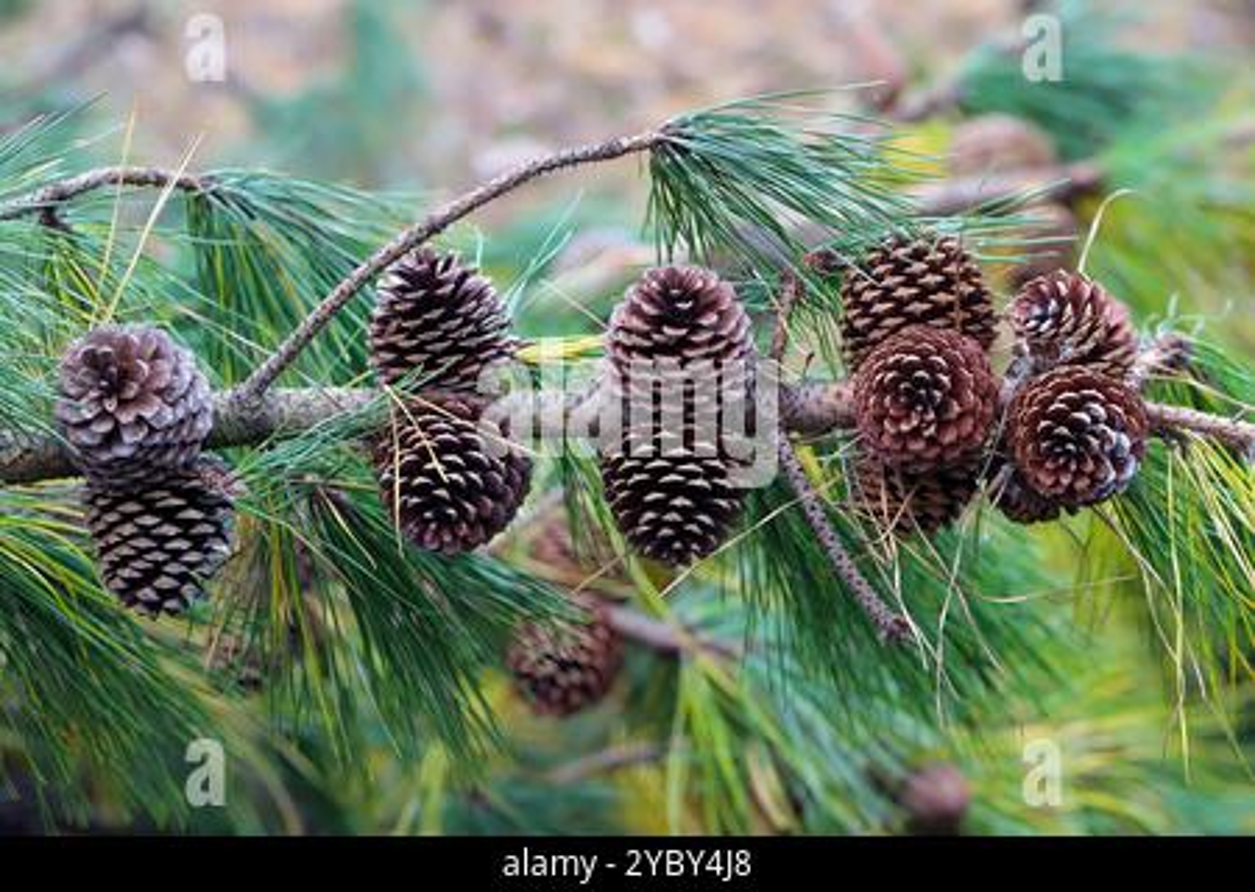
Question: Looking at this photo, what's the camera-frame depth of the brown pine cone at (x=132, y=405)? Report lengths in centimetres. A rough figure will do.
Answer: 112

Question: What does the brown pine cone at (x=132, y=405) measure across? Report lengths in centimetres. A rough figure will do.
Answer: 7

